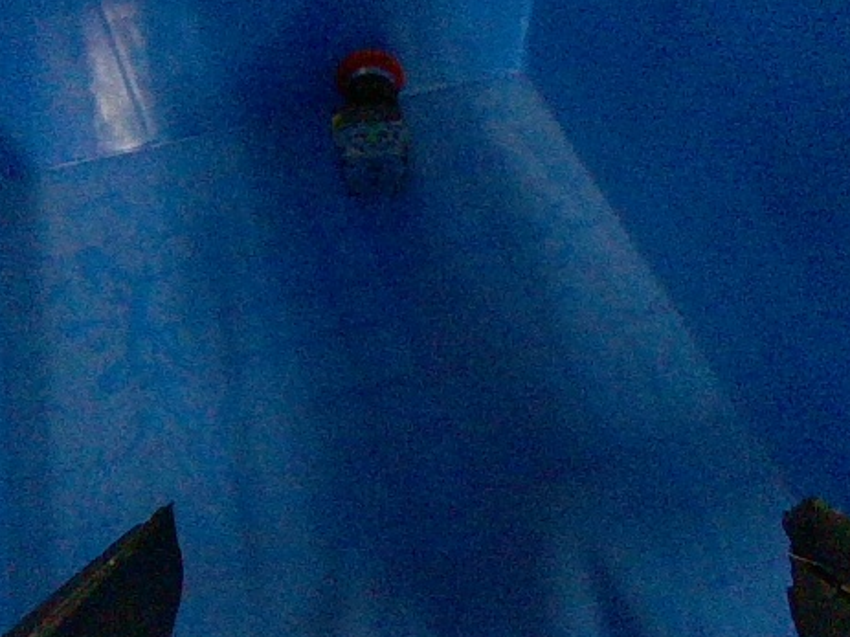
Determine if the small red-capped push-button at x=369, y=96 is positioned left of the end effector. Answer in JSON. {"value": true}
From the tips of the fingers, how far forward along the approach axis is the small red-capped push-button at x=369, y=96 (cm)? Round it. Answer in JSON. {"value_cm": 36}
